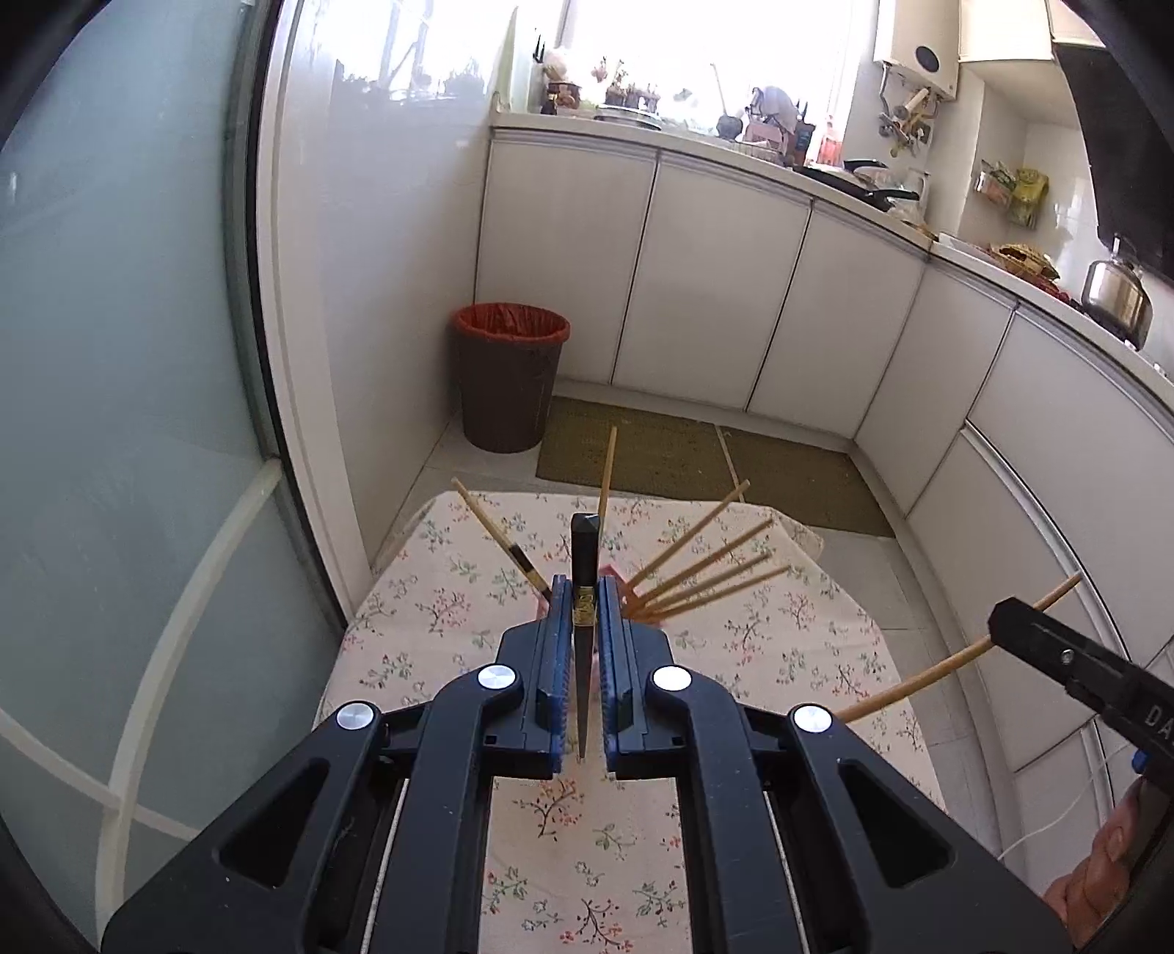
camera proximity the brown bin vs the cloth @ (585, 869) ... the cloth
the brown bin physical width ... 8.5 inches
